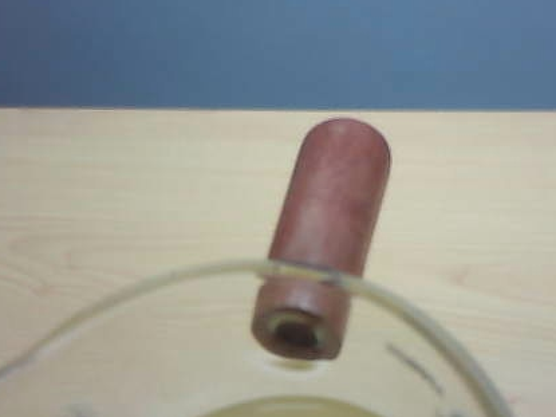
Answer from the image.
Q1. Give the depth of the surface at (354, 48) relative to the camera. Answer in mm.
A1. Along the camera's viewing axis, the surface at (354, 48) is 483 millimetres out.

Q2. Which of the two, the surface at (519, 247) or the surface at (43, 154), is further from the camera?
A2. Of the surface at (519, 247) and the surface at (43, 154), the one with the larger depth is the surface at (43, 154).

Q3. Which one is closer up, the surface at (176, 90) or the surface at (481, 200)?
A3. Between the surface at (481, 200) and the surface at (176, 90), the nearer to the camera turns out to be the surface at (481, 200).

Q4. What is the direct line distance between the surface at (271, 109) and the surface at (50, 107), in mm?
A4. The distance from the surface at (271, 109) to the surface at (50, 107) is 232 millimetres.

